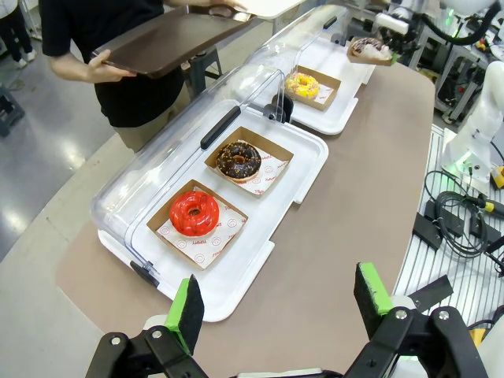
Query: Tell me if the red glazed donut near column 194, row 210 would slide into a 20 cm opening without touching the sides. (Y/N)
Result: Y
Query: What's the straight distance from the red glazed donut near column 194, row 210 over to the black handle near column 235, row 112? Use cm. Answer in a sentence.
Result: The red glazed donut near column 194, row 210 and the black handle near column 235, row 112 sit about 20.0 cm from each other.
Query: Guess how far the red glazed donut near column 194, row 210 is from the lens. Use cm. Answer in a sentence.
Result: The camera sees the red glazed donut near column 194, row 210 at a depth of 51.9 cm.
